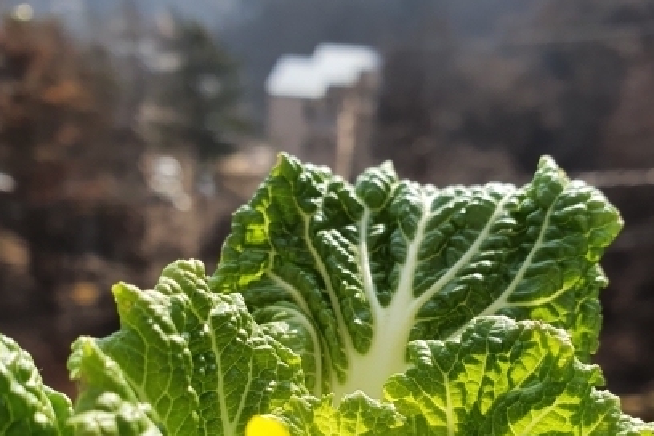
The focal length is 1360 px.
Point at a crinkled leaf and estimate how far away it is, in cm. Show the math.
Location: (412, 265)
Endpoints: (213, 278), (614, 236)
Span in the image = √((614 - 213)² + (278 - 236)²) = 403 px
Real span ≈ 5.4 cm
Distance = focal length · real span / span in the image = 1360 · 5.4 / 403 = 18.2 cm
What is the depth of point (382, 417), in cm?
15.8
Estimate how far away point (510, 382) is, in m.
0.159
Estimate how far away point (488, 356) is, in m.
0.158
